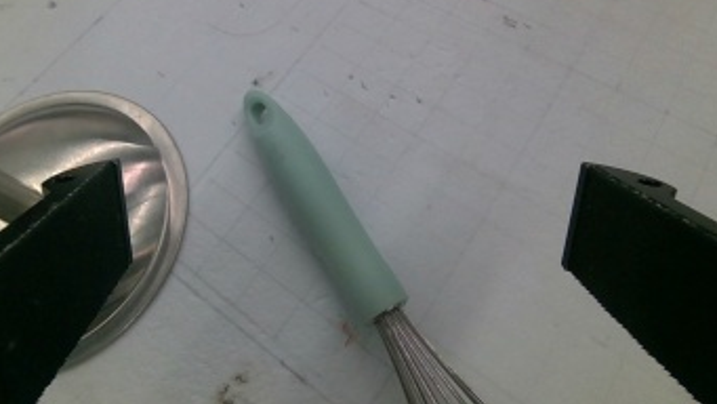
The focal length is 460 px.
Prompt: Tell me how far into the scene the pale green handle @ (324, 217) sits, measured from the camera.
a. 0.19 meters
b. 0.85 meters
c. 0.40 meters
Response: a. 0.19 meters

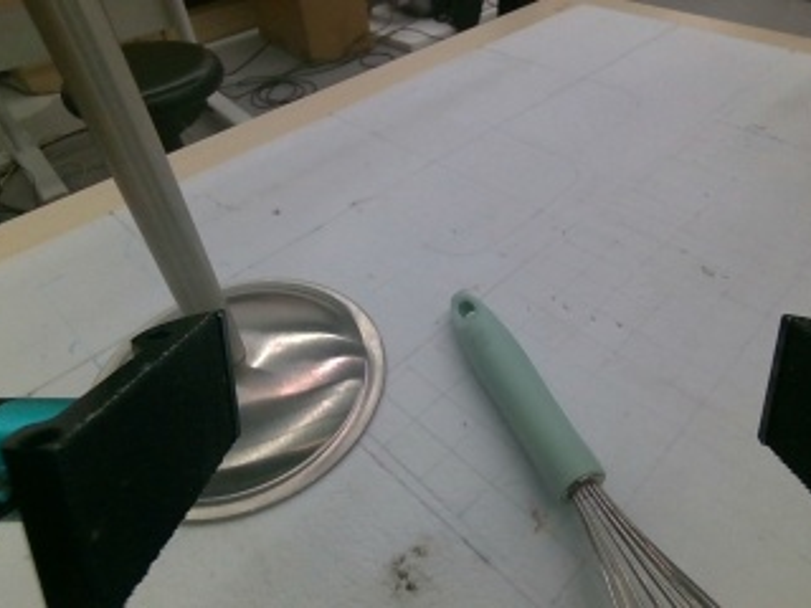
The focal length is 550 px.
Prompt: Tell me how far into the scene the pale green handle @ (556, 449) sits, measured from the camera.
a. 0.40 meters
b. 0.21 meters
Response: b. 0.21 meters

